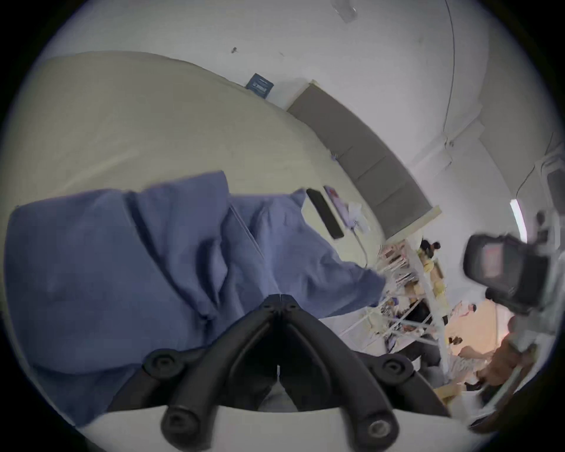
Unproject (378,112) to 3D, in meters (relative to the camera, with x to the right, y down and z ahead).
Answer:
(1.141, -1.356, 1.464)

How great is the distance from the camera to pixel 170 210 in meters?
0.129

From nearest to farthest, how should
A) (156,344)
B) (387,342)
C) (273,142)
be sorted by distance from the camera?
(156,344) < (273,142) < (387,342)

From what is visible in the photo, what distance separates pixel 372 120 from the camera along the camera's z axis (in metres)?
1.563

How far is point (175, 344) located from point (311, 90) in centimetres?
137.4

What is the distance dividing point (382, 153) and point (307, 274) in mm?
805

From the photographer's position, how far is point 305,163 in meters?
0.520

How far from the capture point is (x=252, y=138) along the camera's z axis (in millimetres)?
366

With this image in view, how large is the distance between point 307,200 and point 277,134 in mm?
280

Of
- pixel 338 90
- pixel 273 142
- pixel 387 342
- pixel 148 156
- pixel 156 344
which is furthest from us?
pixel 387 342

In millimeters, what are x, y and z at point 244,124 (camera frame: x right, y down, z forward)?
(-101, -274, 385)

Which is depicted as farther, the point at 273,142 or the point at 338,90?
the point at 338,90

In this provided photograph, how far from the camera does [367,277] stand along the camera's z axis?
18.6 cm

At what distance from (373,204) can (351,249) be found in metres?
0.410

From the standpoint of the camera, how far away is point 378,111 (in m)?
1.442

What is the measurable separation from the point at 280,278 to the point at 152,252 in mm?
128

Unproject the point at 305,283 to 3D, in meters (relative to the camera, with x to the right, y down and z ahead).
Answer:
(0.024, 0.063, 0.175)

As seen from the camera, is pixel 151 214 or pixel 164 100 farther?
pixel 164 100

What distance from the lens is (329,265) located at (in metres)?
0.182

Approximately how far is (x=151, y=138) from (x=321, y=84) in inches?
56.02

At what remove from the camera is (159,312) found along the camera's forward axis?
0.091m

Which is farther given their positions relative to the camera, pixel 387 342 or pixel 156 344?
pixel 387 342

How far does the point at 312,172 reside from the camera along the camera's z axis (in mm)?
524
